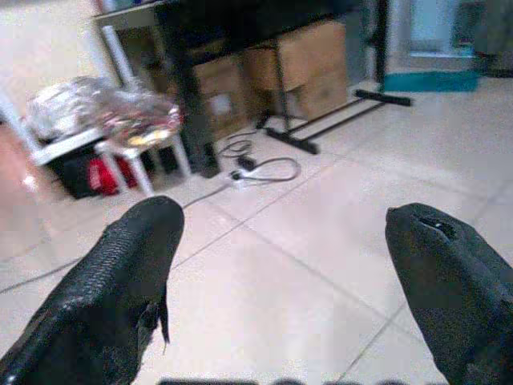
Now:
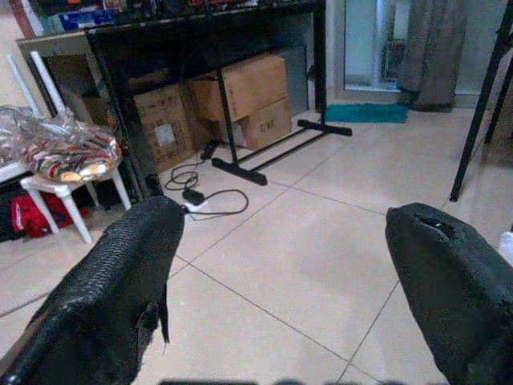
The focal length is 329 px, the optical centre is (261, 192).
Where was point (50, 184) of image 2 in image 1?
[121, 147]
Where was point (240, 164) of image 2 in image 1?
[293, 134]
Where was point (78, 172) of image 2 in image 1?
[143, 137]
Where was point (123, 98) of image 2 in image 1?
[183, 68]
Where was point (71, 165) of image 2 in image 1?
[138, 130]
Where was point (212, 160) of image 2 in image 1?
[266, 129]
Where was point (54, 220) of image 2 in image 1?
[125, 181]
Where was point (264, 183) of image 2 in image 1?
[317, 152]
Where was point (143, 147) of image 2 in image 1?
[201, 115]
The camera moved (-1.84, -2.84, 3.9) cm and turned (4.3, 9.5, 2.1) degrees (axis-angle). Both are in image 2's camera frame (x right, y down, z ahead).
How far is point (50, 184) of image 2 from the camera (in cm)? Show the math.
Same point in image 1: (121, 147)
Lens distortion: small
With the camera's turn undone = (121, 147) rotated by (-4.3, -9.5, -2.1) degrees = (51, 176)
Parallax in y = 176 - 184 = -8 px, too small to triangulate
Depth ≈ 110.5 cm
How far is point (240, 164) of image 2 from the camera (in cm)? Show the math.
Same point in image 1: (293, 134)
Lens distortion: small
With the camera's turn undone = (293, 134) rotated by (-4.3, -9.5, -2.1) degrees = (237, 159)
Parallax in y = 159 - 164 = -5 px, too small to triangulate
Depth ≈ 160.1 cm
